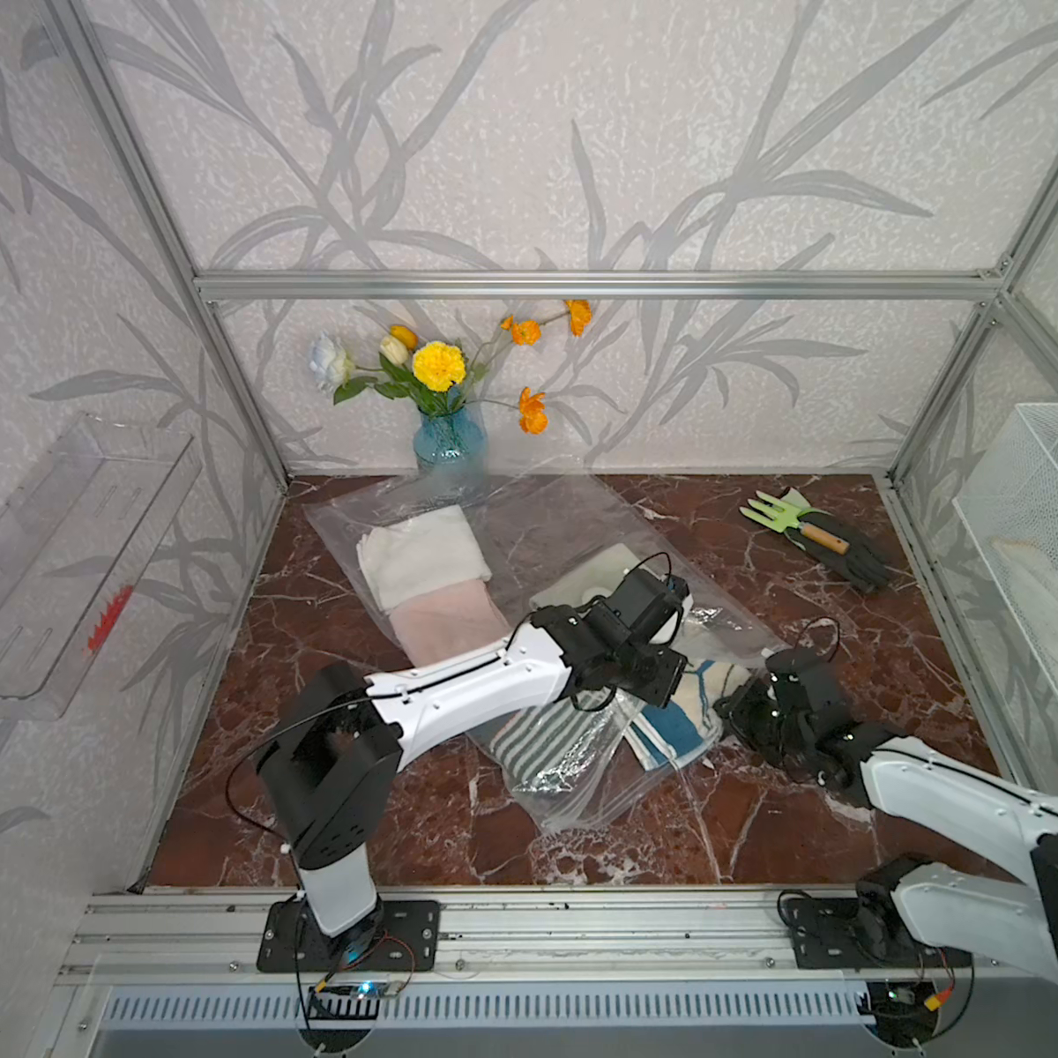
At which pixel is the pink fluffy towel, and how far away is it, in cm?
(450, 620), 100.6 cm
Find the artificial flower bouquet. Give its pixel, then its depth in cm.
(435, 376), 92.2 cm
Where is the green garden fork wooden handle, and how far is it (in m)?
(812, 533), 1.119 m
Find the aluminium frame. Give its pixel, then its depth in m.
(1001, 297), 0.956 m
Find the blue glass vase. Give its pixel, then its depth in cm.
(444, 447), 112.8 cm
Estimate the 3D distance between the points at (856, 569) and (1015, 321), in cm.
42.7
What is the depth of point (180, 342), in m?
0.965
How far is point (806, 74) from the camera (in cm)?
78.2
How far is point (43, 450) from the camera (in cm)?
71.3
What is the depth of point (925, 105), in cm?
81.0
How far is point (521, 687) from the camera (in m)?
0.550
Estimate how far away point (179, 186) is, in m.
0.863
